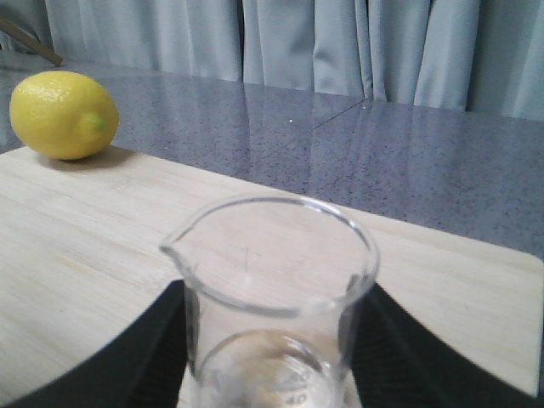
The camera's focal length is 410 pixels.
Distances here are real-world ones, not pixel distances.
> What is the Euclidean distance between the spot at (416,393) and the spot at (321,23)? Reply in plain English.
Estimated: 0.538 m.
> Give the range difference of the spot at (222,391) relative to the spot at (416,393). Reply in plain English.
0.034 m farther.
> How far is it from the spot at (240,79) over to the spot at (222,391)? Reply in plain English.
Roughly 0.599 m in a straight line.
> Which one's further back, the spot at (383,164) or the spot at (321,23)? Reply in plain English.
Looks like the spot at (321,23).
